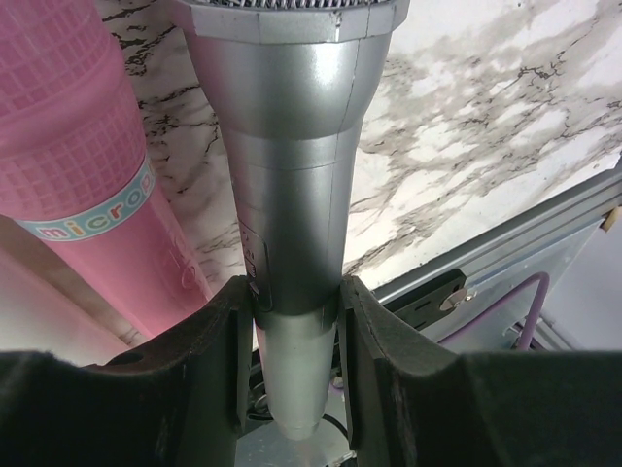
How far are the point at (82, 213) and the point at (431, 358) from each other? [centimetres]
8.2
Under 5.9 centimeters from the camera, the point at (372, 304)? Return a boolean.
false
Are the camera and the point at (82, 213) separated by more than 4 centimeters? Return a boolean.
true
The point at (86, 446) is how far from the point at (394, 154)? [centimetres]
16.9
